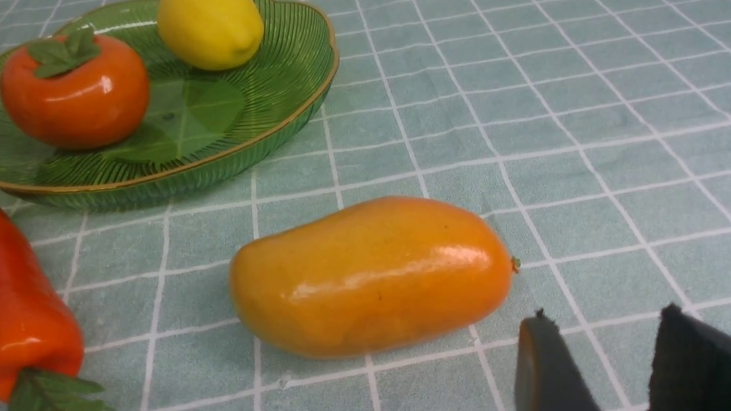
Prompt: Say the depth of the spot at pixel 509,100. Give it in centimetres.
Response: 38.9 cm

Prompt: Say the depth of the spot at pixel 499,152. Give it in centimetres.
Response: 34.9 cm

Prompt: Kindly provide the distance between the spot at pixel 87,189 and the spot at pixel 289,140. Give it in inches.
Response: 4.9 in

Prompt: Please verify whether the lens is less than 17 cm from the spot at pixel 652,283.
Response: No

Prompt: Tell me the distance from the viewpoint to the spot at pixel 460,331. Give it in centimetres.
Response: 25.6 cm

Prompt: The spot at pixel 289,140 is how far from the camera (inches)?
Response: 15.0 in

